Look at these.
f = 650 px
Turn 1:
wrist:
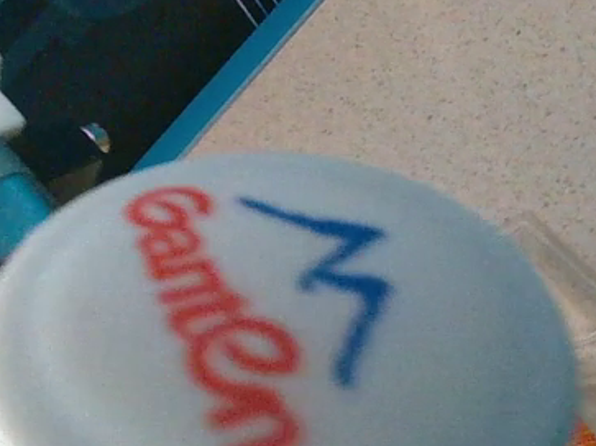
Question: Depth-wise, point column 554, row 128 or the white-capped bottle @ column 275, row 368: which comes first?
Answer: the white-capped bottle @ column 275, row 368

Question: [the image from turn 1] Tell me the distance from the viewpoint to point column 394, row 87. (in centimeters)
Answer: about 61 centimeters

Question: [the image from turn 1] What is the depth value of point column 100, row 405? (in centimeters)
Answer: about 5 centimeters

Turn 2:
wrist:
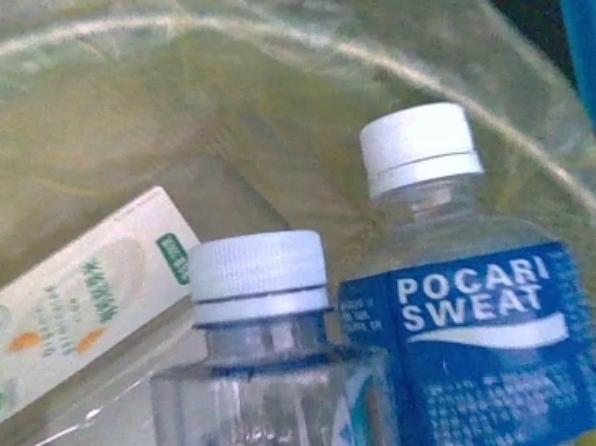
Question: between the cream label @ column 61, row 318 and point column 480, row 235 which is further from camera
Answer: the cream label @ column 61, row 318

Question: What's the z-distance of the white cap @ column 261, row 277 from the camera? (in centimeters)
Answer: about 14 centimeters

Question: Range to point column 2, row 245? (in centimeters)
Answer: about 20 centimeters

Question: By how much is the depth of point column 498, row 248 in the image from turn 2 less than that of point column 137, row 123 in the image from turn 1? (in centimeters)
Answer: 57 centimeters

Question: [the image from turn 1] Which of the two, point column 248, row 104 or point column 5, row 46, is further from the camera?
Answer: point column 248, row 104

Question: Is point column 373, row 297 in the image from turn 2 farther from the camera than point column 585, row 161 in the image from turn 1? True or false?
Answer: false

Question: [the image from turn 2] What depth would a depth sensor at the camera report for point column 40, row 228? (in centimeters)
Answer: about 21 centimeters

